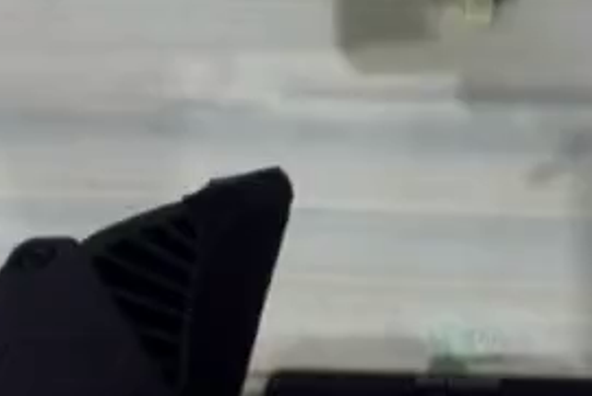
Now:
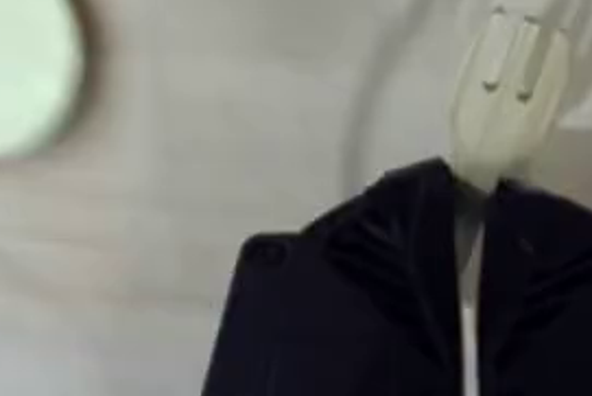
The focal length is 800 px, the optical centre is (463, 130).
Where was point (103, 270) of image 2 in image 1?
out of view
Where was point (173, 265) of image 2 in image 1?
out of view
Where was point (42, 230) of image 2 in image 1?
out of view
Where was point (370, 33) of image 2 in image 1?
out of view
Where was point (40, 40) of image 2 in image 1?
out of view
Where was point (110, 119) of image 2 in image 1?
out of view
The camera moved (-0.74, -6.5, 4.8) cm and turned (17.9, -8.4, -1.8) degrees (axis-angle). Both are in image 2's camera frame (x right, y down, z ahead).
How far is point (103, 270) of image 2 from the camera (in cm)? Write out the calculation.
In image 1: out of view, so can't triangulate
Estimated depth ≈ 30.2 cm
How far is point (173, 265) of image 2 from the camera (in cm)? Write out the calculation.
In image 1: out of view, so can't triangulate
Estimated depth ≈ 29.8 cm
